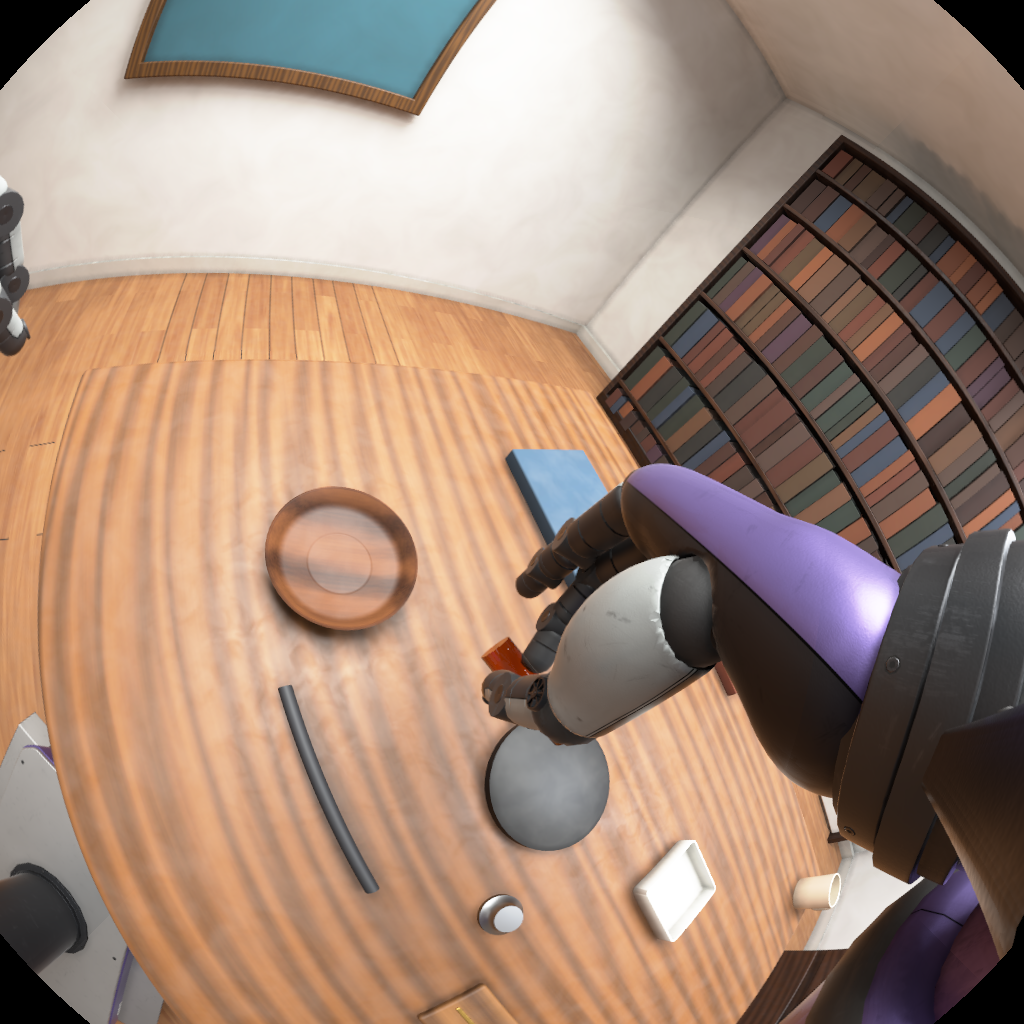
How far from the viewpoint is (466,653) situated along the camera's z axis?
469 millimetres

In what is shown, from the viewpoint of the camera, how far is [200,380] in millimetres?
451

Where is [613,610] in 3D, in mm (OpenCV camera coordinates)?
(34, 33, 130)

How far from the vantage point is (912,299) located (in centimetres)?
104.4

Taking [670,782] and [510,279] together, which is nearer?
[670,782]

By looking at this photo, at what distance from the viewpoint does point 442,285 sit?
2357mm

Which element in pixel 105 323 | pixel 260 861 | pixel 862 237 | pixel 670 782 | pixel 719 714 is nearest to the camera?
pixel 260 861

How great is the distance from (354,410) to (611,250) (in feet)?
9.581

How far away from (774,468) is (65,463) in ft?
8.280

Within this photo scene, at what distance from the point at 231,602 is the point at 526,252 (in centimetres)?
280.4

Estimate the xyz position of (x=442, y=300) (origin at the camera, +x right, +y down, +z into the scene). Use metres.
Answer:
(-0.474, -1.442, 2.438)

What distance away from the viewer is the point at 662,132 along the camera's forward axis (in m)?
1.662

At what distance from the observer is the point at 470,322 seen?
2442 millimetres

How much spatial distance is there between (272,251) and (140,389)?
6.339 feet

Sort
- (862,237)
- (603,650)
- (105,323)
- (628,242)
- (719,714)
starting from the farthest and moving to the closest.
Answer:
(628,242)
(862,237)
(105,323)
(719,714)
(603,650)

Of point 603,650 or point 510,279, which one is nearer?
point 603,650

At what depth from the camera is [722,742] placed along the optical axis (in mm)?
599

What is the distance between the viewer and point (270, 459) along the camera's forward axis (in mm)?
461

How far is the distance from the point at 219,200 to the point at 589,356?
291.4 centimetres

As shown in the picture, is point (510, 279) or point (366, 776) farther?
point (510, 279)

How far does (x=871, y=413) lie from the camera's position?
135.9 centimetres

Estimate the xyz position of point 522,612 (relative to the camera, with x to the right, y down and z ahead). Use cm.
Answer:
(1.5, 14.0, 54.6)

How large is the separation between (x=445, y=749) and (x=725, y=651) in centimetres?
39.1
